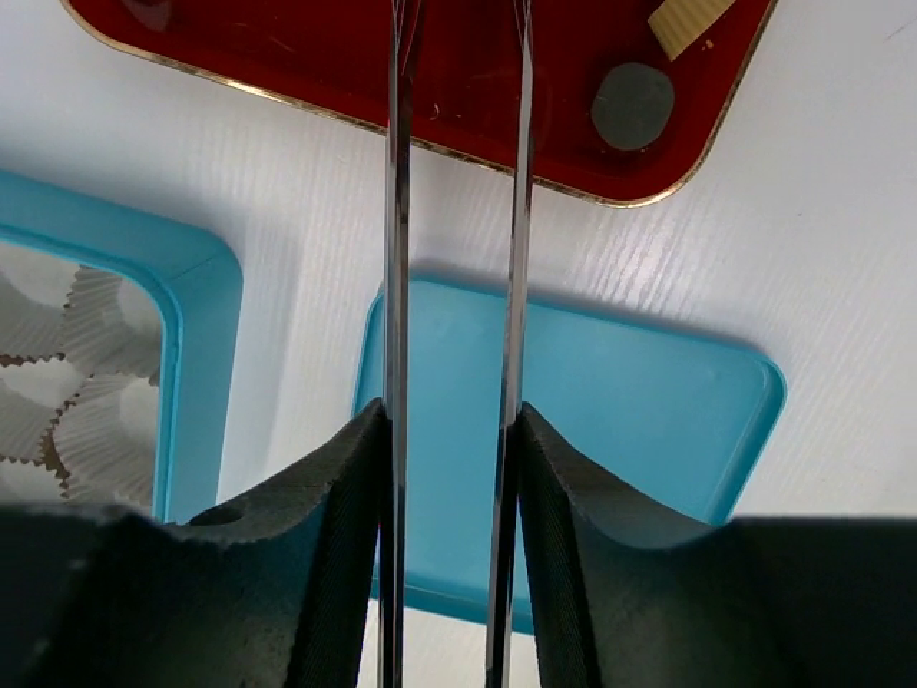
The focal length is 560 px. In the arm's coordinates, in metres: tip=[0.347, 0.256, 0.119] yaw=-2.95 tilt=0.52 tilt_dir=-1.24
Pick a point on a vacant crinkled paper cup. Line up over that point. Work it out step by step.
Vacant crinkled paper cup: at (112, 323)
Where the gripper would land: (473, 303)
Error right in the image ~ -0.159 m
Error up in the image ~ -0.009 m
Image right, in the arm's axes = (cos(yaw), sin(yaw)) = (cos(-2.95), sin(-2.95)) = (-0.982, -0.190)
Image up, in the arm's axes = (-sin(yaw), cos(yaw)) = (0.190, -0.982)
Move = error right * image right + error up * image up = -0.159 * (-0.982, -0.190) + (-0.009) * (0.190, -0.982) = (0.154, 0.039) m
Target = tip + move = (0.347, 0.256) + (0.154, 0.039) = (0.501, 0.295) m
Length of the move = sqrt(0.154**2 + 0.039**2) = 0.159 m
Lined up before moving (within 0.02 m)? 0.159 >= 0.02, so no
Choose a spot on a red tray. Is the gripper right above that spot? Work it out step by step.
Red tray: at (307, 53)
Where the gripper would land: (473, 303)
Error right in the image ~ -0.063 m
Error up in the image ~ 0.098 m
Image right, in the arm's axes = (cos(yaw), sin(yaw)) = (cos(-2.95), sin(-2.95)) = (-0.982, -0.190)
Image up, in the arm's axes = (-sin(yaw), cos(yaw)) = (0.190, -0.982)
Move = error right * image right + error up * image up = -0.063 * (-0.982, -0.190) + 0.098 * (0.190, -0.982) = (0.080, -0.084) m
Target = tip + move = (0.347, 0.256) + (0.080, -0.084) = (0.427, 0.172) m
Length of the move = sqrt(0.080**2 + (-0.084)**2) = 0.116 m
Lined up (within 0.02 m)? 0.116 >= 0.02, so no
